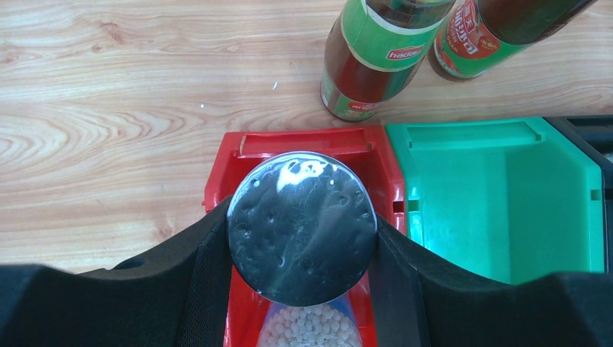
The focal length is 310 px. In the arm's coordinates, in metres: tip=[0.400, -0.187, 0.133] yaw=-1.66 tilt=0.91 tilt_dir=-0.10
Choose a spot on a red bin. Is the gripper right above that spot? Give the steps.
Red bin: at (303, 141)
Spot straight below the gripper: (310, 215)
Gap right in the image ≈ -0.005 m
Gap up in the image ≈ 0.047 m
Image right, in the arm's axes = (cos(yaw), sin(yaw)) = (cos(-1.66), sin(-1.66)) = (-0.089, -0.996)
Image up, in the arm's axes = (-sin(yaw), cos(yaw)) = (0.996, -0.089)
Move = gap right * image right + gap up * image up = -0.005 * (-0.089, -0.996) + 0.047 * (0.996, -0.089) = (0.047, 0.001) m
Target = tip + move = (0.400, -0.187) + (0.047, 0.001) = (0.447, -0.186) m
Length of the move = sqrt(0.047^2 + 0.001^2) = 0.047 m
Lined up (within 0.02 m)? 0.047 >= 0.02, so no
